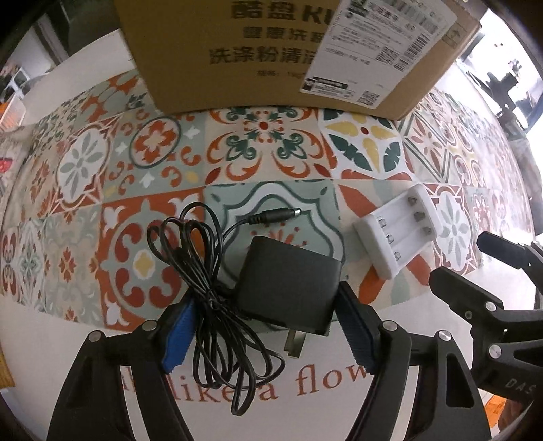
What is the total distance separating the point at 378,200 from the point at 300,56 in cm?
12.1

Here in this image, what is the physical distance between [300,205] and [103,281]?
0.523 feet

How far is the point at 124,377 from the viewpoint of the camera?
0.105m

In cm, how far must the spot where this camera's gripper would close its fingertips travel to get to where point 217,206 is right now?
6.2

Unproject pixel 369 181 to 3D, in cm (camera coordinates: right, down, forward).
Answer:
(8.0, -3.9, 15.0)

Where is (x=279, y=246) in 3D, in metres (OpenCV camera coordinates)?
(0.005, 0.008, 0.107)

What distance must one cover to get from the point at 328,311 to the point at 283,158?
0.356ft

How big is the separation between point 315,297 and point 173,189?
11.7 centimetres

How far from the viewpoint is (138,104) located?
0.151m

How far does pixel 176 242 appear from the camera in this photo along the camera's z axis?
129 mm

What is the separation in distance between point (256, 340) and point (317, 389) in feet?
0.240

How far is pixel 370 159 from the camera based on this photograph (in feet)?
0.506

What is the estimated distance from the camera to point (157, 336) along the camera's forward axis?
6.7cm

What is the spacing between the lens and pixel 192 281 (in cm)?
9.9

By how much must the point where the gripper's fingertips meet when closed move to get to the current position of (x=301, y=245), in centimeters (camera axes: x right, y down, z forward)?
(2.1, -2.5, 0.5)

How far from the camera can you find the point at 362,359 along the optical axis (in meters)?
0.067

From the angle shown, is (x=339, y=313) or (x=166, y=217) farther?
(x=166, y=217)

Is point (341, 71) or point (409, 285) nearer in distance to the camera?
point (341, 71)

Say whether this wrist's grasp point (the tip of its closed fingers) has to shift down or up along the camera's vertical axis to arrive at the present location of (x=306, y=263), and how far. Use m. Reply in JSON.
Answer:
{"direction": "up", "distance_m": 0.018}

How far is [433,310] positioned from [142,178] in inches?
10.61

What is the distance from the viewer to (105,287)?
11.8cm

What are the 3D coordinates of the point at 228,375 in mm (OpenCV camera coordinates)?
(-23, 83, 98)

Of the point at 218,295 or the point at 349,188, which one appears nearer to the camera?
the point at 218,295

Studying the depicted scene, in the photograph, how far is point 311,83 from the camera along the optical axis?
127mm

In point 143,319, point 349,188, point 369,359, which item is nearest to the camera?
point 369,359

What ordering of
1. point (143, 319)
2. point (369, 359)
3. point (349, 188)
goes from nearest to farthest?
point (369, 359), point (143, 319), point (349, 188)

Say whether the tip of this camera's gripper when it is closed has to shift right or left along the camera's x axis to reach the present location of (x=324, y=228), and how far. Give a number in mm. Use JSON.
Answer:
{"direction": "right", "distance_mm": 38}
